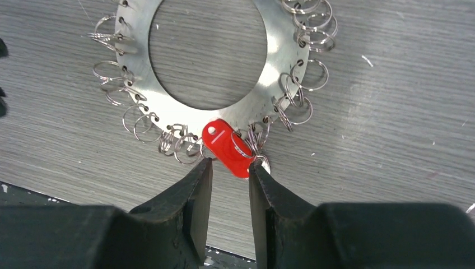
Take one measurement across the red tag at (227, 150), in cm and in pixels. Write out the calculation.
Physical size ≈ 2.1 cm
Endpoints: (219, 158), (240, 138)
Size in pixels = √((240 - 219)² + (158 - 138)²) = 29 px
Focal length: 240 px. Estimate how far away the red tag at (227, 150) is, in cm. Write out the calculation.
Distance from the camera = focal length · physical size / size in pixels = 240 · 2.1 / 29 = 17.4 cm
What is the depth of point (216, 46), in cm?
16.8
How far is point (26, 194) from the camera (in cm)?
24.2
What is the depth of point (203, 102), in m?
0.18
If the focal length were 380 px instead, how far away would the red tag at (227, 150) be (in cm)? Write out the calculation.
Distance from the camera = focal length · physical size / size in pixels = 380 · 2.1 / 29 = 27.5 cm
